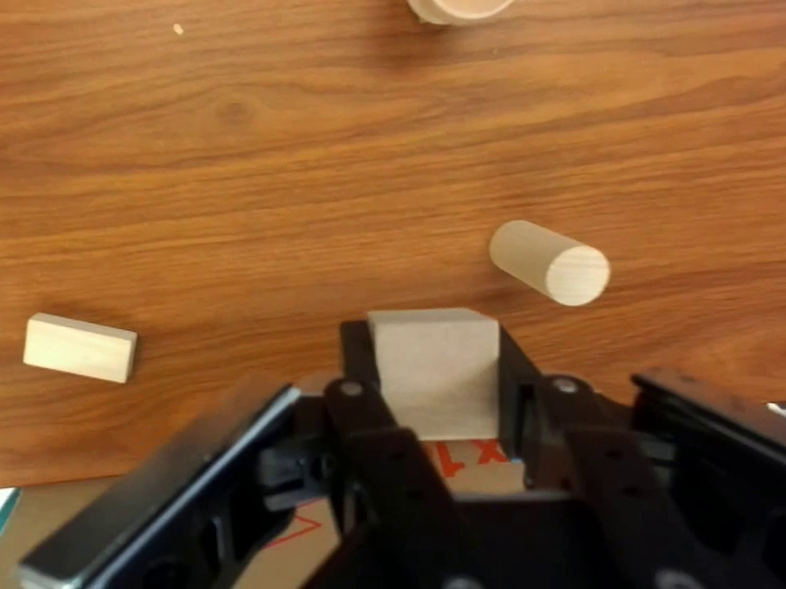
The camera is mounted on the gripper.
[request] If the image is given a quarter turn counterclockwise, would the small pale wooden cube at pixel <438, 375> end up below or above the flat rectangular wooden block at pixel <79, 348>?
[reply] above
[request] If you cut the photo vertically between the cylinder at pixel <548, 262> and the flat rectangular wooden block at pixel <79, 348>, would the flat rectangular wooden block at pixel <79, 348> be on the right-hand piece?
[reply] no
[request] Assuming the small pale wooden cube at pixel <438, 375> and the flat rectangular wooden block at pixel <79, 348> were identical in real size, which would cover fewer pixels, the flat rectangular wooden block at pixel <79, 348> or the small pale wooden cube at pixel <438, 375>?
[reply] the flat rectangular wooden block
